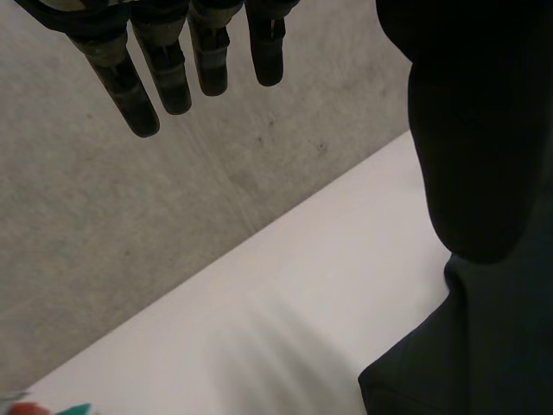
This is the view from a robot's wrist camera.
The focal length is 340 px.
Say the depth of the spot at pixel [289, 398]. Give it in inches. roughly 11.0 in
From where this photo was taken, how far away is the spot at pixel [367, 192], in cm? roughly 57.8 cm
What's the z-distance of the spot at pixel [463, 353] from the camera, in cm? roughly 23.9 cm
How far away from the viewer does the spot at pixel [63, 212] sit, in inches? roughly 20.9 in
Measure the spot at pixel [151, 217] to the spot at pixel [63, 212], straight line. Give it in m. roughly 0.132 m
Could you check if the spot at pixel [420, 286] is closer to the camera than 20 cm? nope
